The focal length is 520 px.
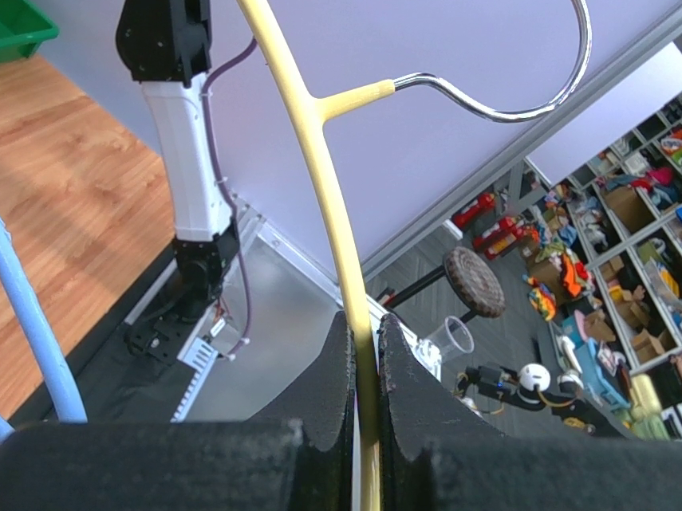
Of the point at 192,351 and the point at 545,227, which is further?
the point at 545,227

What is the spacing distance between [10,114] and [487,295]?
1.624m

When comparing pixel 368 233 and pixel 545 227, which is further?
pixel 545 227

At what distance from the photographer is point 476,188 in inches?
34.89

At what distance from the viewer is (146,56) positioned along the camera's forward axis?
0.527 meters

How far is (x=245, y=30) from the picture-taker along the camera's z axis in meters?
0.813

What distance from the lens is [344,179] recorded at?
929 millimetres

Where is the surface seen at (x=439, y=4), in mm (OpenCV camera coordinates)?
(145, -368, 745)

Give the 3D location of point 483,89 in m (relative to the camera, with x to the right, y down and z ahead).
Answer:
(0.225, -0.262, 0.799)

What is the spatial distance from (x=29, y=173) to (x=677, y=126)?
229.39 inches

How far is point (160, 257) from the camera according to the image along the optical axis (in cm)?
78.8

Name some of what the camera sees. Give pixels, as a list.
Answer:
- steel hook (524, 115)

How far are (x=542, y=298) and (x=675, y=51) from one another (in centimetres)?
200.7

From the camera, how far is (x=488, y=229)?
405.6cm

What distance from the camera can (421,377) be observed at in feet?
0.309

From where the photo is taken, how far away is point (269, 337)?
0.844 meters

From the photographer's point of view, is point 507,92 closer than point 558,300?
Yes

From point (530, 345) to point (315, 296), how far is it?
10.179 ft
